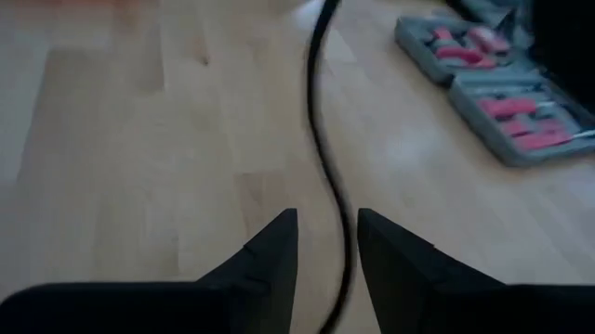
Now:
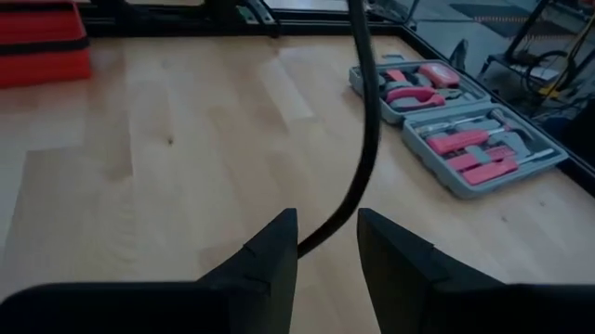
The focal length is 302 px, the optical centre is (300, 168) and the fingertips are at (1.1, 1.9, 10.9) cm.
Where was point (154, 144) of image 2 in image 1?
[188, 62]
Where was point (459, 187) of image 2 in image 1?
[508, 153]
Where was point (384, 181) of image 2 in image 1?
[426, 137]
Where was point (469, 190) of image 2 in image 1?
[519, 157]
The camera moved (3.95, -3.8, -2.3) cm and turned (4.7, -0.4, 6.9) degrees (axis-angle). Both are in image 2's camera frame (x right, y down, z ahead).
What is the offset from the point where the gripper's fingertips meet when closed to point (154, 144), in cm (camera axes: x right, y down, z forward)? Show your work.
Match in image 1: (188, 62)
Lens distortion: small
Corrected for the turn = (188, 62) rotated by (-4.7, 0.4, -6.9) degrees = (183, 103)
Parallax in y = 103 - 144 = -41 px
Pixels from centre = 103 - 168 = -65 px
Depth = (focal length * move down - pixels from centre * move ahead) / parallax = (302 * (-3.8) - (-65) * (-2.3)) / (-41) = (-1147.6 - 149.5) / (-41) = -1297.1 / (-41) = 31.6 cm
Right of the camera = (x - centre x) * depth / focal length = (154 - 300) * 31.6 / 302 = -15.3 cm
Down from the camera = (y - centre y) * depth / focal length = (144 - 168) * 31.6 / 302 = -2.5 cm
From the fingertips = (right, down, depth) - fingertips = (-15.3, -2.5, 31.6) - (1.1, 1.9, 10.9) = (-16.4, -4.4, 20.7) cm
Would closing now pinch that exact spot? no
